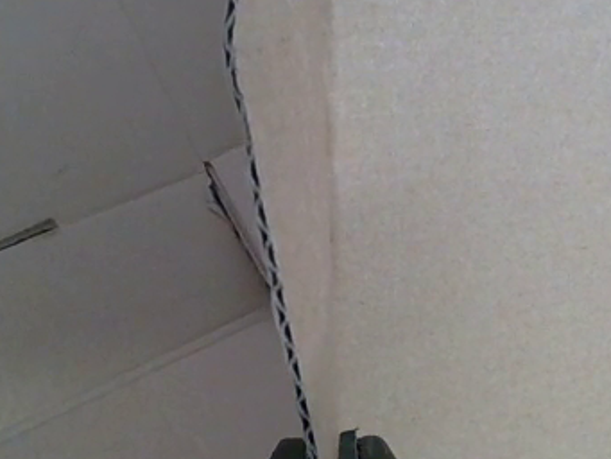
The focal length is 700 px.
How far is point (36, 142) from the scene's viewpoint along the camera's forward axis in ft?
0.900

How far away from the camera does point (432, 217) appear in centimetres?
15.7

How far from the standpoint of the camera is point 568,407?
0.182 meters

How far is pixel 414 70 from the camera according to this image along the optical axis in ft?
0.476

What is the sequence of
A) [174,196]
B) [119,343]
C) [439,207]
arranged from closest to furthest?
[439,207] → [119,343] → [174,196]

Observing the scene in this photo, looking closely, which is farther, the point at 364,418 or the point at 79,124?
the point at 79,124

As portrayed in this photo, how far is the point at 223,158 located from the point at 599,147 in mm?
158

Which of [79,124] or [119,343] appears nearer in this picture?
[119,343]

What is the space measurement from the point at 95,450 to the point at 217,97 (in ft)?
0.485

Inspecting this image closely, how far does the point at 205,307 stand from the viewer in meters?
0.263

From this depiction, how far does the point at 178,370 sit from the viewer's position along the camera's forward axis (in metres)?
0.251

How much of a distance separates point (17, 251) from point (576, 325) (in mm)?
193

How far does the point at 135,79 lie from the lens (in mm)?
292

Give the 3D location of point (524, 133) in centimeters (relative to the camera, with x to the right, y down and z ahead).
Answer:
(5.1, -2.2, 16.1)

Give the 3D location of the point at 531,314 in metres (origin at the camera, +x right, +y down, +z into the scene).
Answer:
(0.056, 0.021, 0.171)

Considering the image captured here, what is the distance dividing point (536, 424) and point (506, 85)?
87 mm

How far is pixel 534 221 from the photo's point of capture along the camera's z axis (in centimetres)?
16.7

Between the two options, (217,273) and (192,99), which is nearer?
(217,273)

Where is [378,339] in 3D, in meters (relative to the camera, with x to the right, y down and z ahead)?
(0.017, 0.025, 0.157)

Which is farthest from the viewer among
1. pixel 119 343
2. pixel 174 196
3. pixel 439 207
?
pixel 174 196

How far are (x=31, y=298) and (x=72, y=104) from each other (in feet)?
0.263

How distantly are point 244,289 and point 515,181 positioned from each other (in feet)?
0.436

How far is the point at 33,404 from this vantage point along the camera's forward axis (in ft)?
0.790
